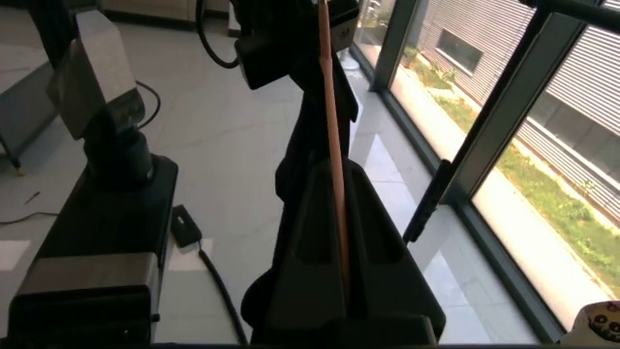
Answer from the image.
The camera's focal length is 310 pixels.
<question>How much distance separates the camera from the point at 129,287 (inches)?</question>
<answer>Around 14.9 inches.</answer>
